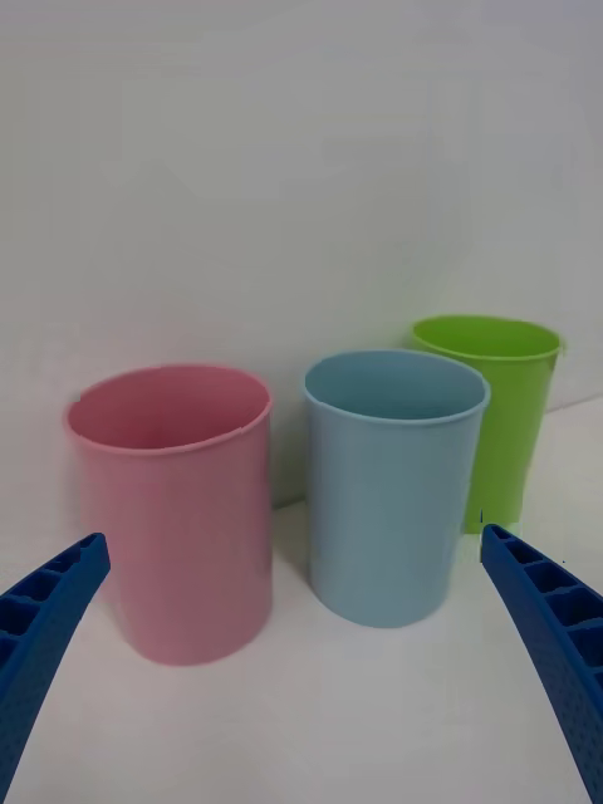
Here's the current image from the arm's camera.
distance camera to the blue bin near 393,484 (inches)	15.4
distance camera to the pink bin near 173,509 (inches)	13.9
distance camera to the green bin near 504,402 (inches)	19.9
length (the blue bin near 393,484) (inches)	10.6
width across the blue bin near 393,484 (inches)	5.6
